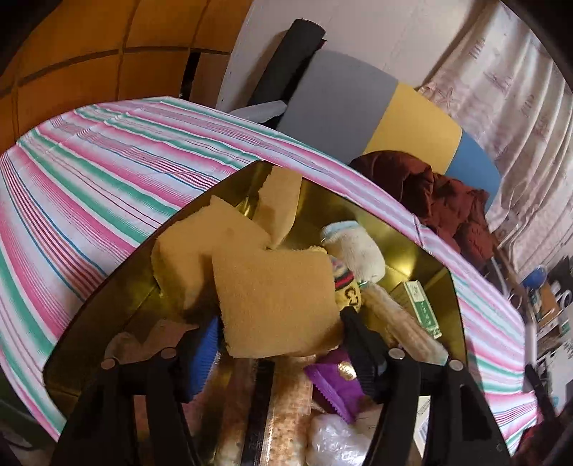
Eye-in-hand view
proximity winner pixel (158, 306) vs pixel (398, 287): Pixel (158, 306).
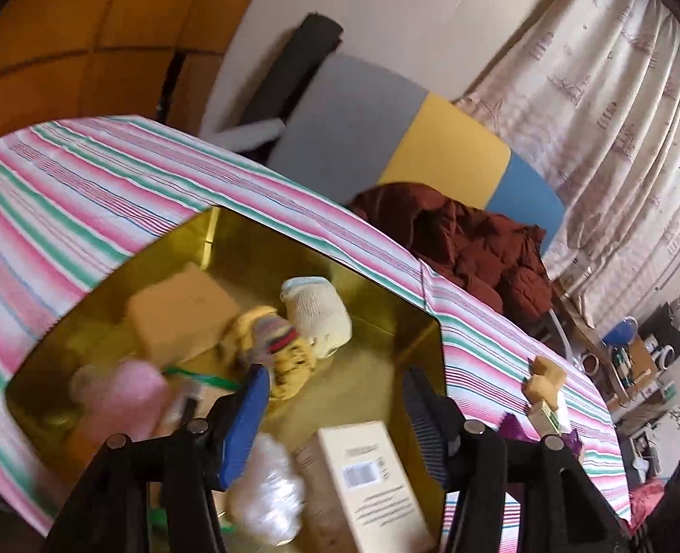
proximity winner pixel (366, 295) vs pixel (138, 100): Pixel (366, 295).
